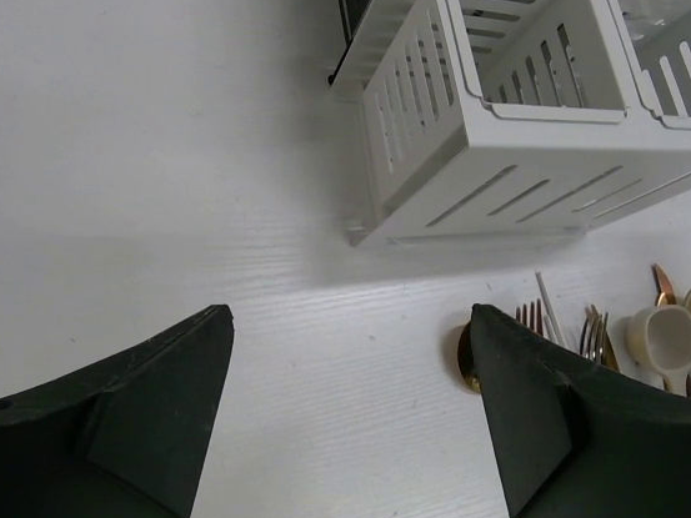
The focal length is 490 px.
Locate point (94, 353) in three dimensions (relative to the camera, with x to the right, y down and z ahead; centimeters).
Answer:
(-12.0, 4.6, 23.8)

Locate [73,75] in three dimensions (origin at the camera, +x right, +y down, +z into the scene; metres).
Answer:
(-0.147, -0.099, 0.269)

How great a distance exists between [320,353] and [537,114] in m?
0.164

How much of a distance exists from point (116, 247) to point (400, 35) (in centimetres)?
17.9

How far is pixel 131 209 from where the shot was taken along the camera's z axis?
26.1 cm

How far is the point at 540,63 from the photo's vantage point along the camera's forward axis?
25.2 cm

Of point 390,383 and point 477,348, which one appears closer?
point 477,348

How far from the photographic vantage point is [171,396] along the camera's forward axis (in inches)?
4.22

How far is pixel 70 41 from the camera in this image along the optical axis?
0.897 ft

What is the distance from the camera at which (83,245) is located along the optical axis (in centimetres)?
24.9

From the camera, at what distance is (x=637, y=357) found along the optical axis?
0.336 m

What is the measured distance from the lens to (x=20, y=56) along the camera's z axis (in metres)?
0.264

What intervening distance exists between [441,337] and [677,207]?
10.13 inches

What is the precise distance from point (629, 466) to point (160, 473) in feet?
0.286

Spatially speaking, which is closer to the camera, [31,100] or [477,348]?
[477,348]

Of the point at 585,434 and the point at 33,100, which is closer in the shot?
the point at 585,434

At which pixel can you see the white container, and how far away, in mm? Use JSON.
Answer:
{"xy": [551, 119], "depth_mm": 191}

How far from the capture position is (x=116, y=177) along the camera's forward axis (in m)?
0.263

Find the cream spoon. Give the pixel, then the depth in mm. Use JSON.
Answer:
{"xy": [662, 336], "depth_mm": 334}
